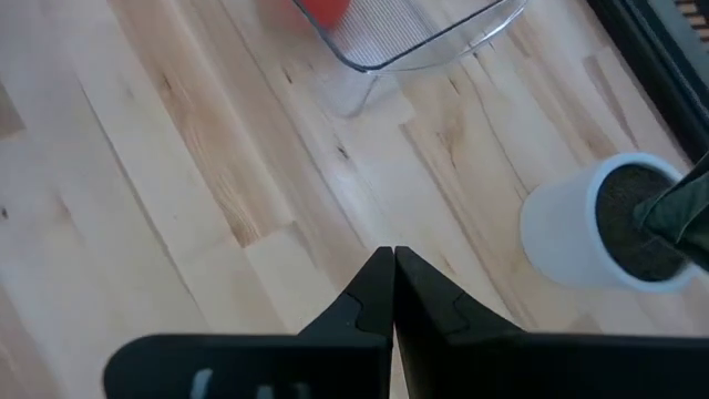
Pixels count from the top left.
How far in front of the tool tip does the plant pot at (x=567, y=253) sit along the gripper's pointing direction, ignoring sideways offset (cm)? 13.0 cm
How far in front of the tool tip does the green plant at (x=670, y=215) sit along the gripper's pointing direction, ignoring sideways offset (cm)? 9.1 cm
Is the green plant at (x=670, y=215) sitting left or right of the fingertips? Right
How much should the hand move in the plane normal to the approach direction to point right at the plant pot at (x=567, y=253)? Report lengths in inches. Right: 5.4 in, down: 2.7 in
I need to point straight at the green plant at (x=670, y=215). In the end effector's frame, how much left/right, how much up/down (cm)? Right: 16.7 cm, down: 2.2 cm
